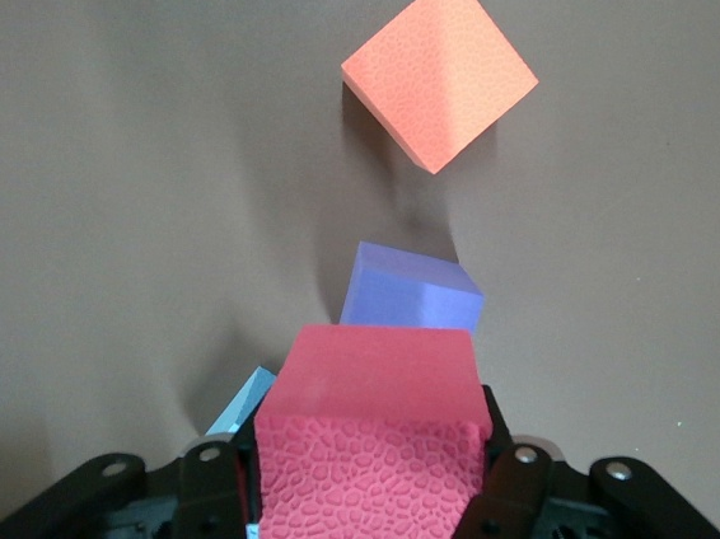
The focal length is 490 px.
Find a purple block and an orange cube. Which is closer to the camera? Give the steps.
Purple block: pixel (400, 287), depth ≈ 22.5 cm
Orange cube: pixel (439, 74), depth ≈ 20.4 cm
Depths: 20.4 < 22.5
Answer: orange cube
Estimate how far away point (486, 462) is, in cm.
12.2
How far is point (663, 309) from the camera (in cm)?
31.0
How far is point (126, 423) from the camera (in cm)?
28.7
